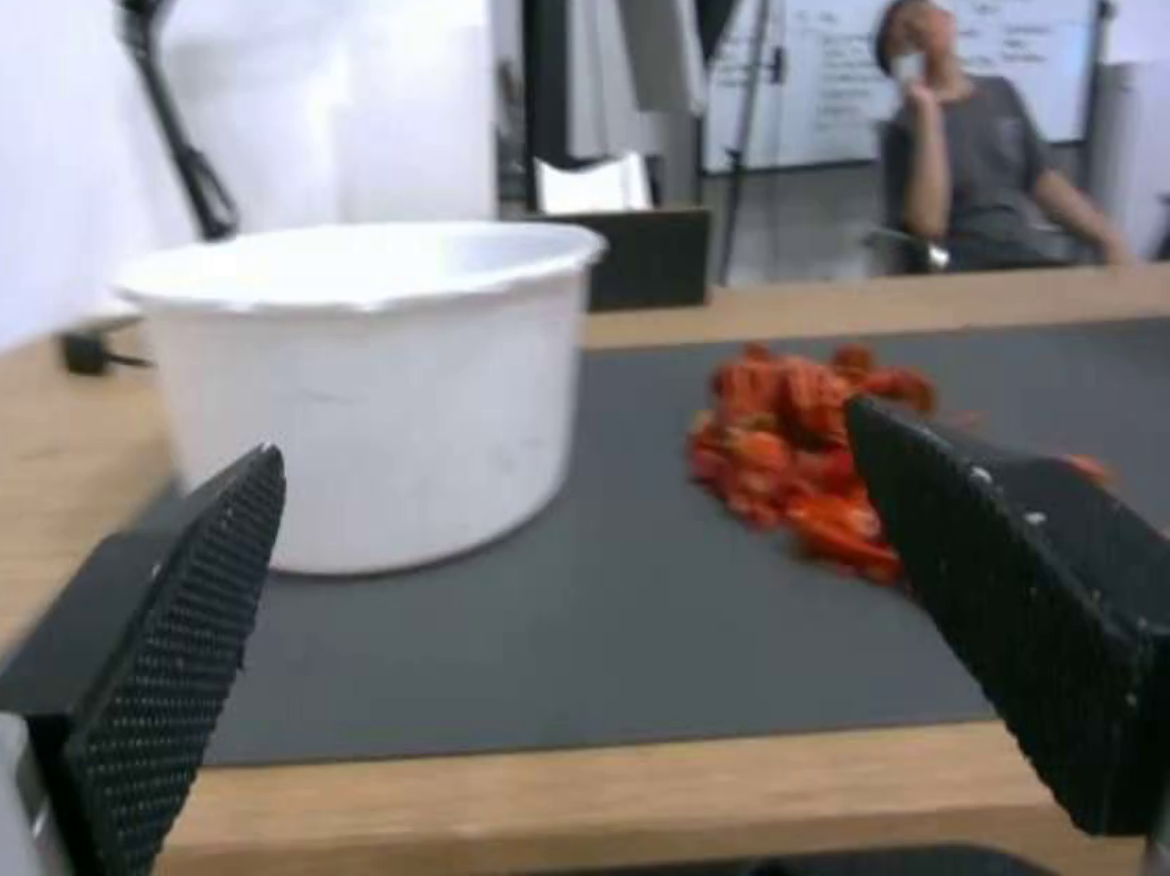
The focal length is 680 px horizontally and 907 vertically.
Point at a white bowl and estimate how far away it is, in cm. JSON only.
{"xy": [378, 390], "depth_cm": 23.8}
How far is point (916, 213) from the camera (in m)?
2.04
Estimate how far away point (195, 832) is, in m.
0.17
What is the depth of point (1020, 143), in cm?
210.0
